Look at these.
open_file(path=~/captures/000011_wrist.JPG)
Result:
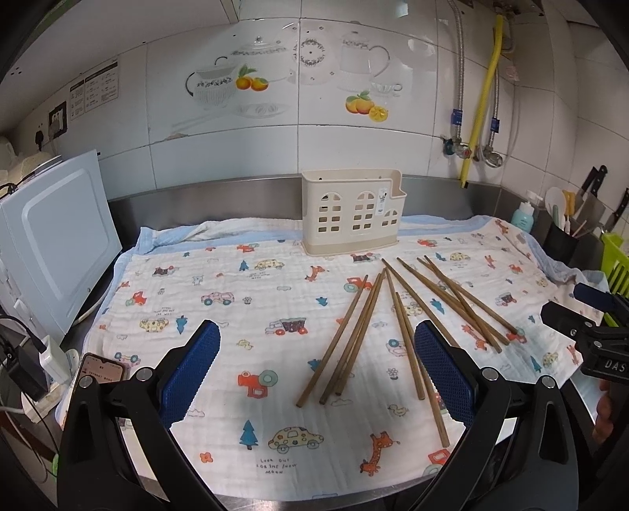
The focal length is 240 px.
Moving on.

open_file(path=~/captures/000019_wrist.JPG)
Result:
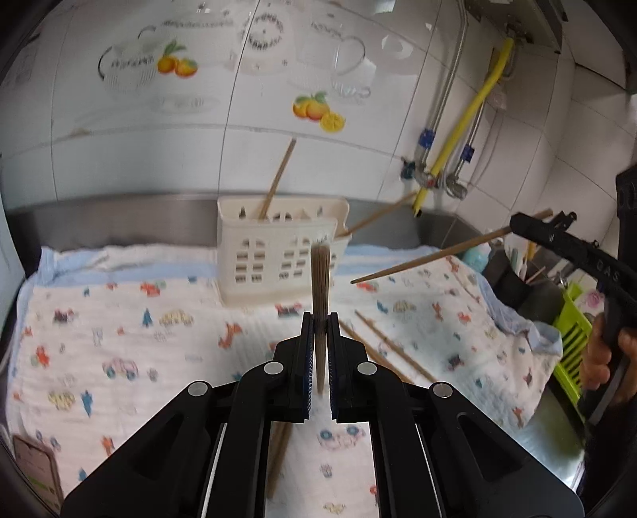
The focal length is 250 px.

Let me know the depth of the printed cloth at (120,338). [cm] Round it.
23
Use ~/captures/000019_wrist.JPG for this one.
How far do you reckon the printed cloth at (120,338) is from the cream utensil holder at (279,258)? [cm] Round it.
25
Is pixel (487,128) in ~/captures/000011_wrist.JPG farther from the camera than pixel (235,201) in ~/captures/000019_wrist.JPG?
Yes
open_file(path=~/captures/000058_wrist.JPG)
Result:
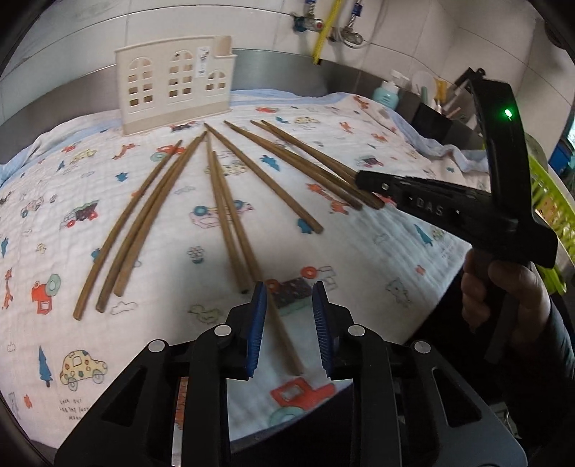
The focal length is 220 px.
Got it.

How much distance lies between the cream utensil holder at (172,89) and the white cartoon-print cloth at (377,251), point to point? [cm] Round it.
34
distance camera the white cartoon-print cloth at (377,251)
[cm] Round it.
19
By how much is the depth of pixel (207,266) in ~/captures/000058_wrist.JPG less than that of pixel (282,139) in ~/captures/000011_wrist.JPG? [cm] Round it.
31
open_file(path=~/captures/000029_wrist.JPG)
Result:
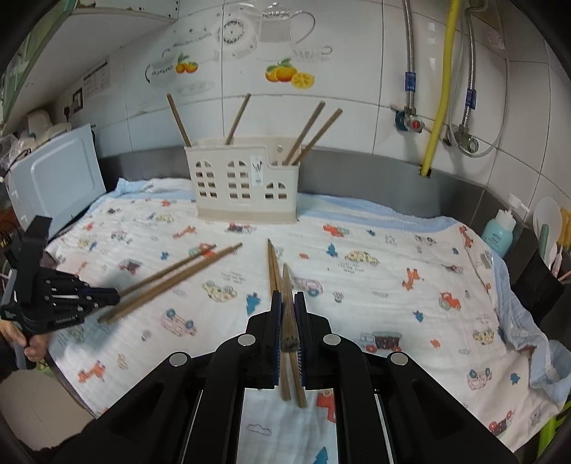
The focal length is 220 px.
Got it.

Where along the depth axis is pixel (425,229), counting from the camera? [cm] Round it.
39
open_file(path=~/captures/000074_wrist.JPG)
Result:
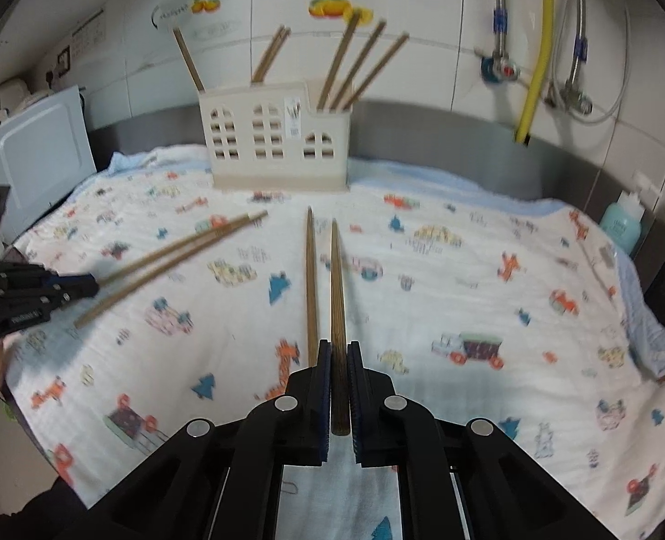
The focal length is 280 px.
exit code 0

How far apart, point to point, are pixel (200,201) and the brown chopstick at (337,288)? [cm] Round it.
26
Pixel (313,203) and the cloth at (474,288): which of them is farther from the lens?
pixel (313,203)
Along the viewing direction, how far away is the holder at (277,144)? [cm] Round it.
31
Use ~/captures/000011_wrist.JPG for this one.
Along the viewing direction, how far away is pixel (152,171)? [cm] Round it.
43
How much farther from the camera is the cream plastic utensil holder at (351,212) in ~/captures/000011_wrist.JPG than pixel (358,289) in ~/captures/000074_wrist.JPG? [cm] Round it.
18
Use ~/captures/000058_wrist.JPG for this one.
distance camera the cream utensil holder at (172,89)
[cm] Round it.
24
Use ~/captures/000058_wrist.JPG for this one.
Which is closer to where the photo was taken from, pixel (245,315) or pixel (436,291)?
pixel (245,315)
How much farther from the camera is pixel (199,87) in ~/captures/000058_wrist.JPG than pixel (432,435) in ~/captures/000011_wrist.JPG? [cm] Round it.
9
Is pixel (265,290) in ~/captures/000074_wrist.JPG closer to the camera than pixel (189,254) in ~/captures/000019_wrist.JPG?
Yes
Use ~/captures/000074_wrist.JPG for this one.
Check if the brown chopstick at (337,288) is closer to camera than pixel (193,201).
Yes
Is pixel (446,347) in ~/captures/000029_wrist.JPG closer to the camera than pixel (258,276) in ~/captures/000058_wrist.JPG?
No
